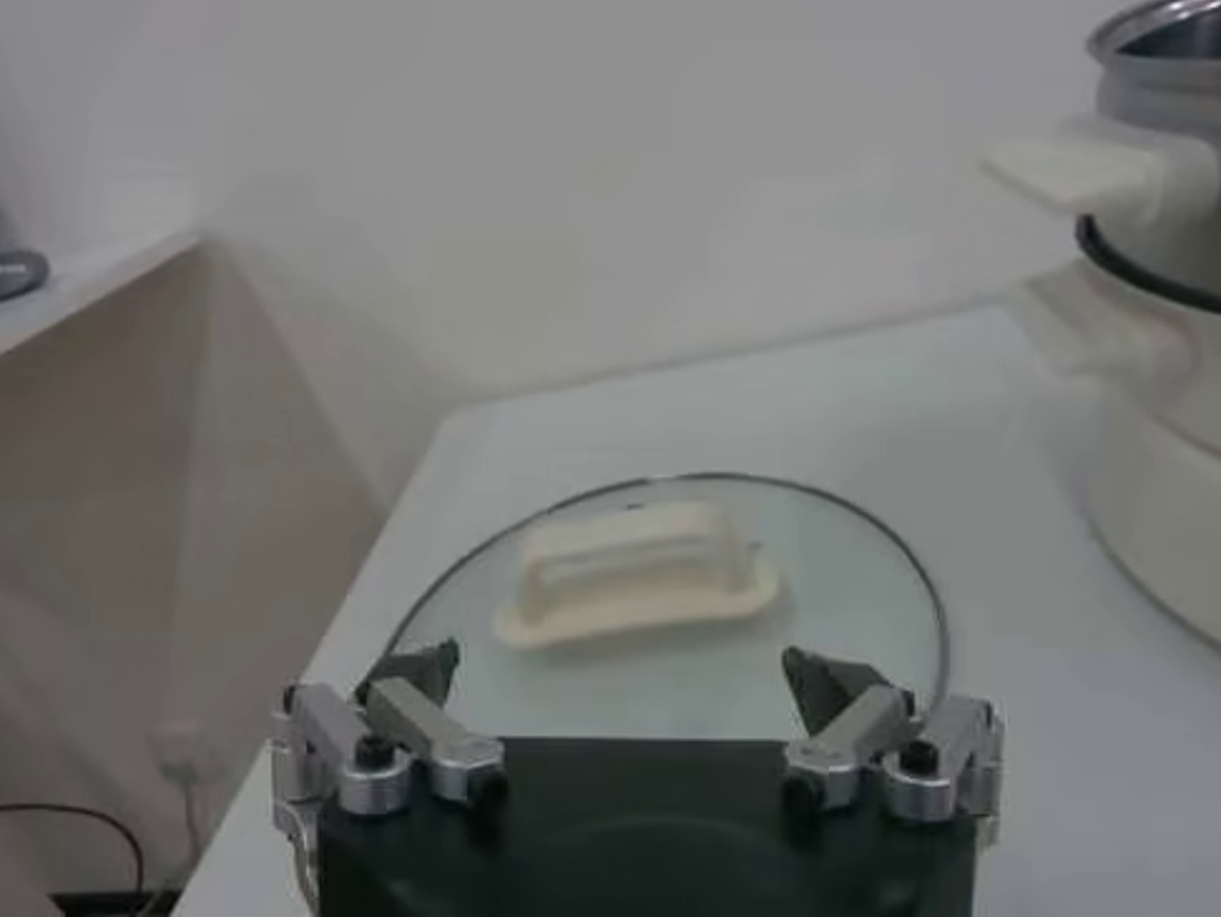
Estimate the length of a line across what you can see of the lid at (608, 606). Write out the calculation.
True size ≈ 28.0 cm
Opposite edges: (415, 606), (940, 606)
Size in pixels = 940 - 415 = 525 px
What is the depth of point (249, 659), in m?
0.93
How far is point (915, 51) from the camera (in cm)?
56.3
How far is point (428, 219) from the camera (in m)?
0.67
